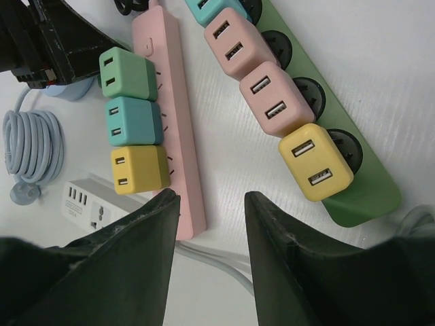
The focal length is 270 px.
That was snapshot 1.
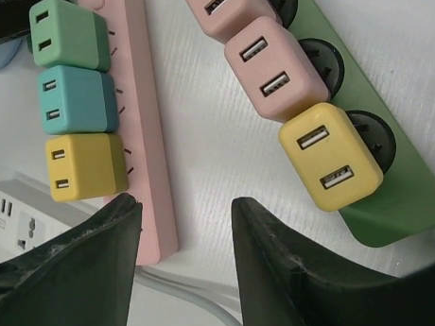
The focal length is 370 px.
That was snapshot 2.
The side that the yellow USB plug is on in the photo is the right.
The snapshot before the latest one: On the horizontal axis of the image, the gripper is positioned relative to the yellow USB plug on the left.
